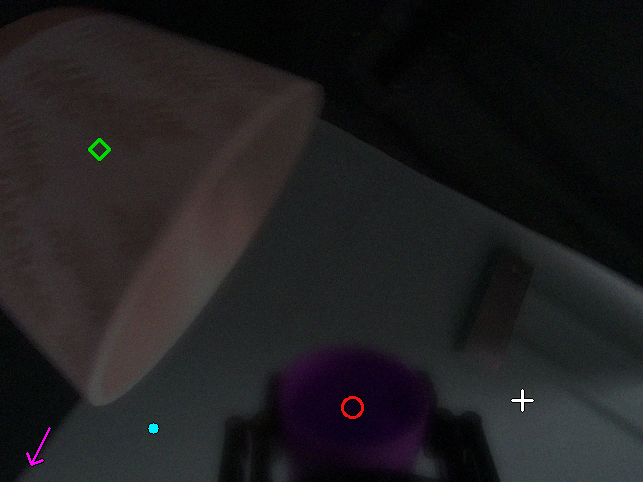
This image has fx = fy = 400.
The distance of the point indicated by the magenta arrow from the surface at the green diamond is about 422 mm.
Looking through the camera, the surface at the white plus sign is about 816 mm away.
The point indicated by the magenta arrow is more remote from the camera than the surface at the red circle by 203 mm.
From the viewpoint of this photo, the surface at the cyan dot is 652 mm away.
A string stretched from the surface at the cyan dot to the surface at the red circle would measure 617 mm.
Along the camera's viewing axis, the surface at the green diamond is 90 mm out.
